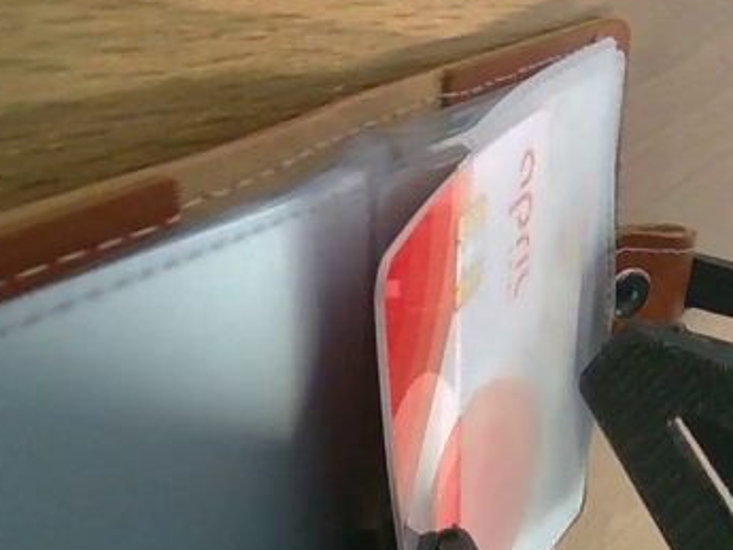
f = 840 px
The depth of the point at (570,128) is 10.9 centimetres.
Comparing how far the point at (366,251) and the point at (644,374) are from the camera, the farther is the point at (644,374).
In this image, the depth of the point at (347,345) is roughly 8.3 centimetres.
Looking at the point at (143,519) and the point at (559,342), what sits nearer the lens is the point at (143,519).
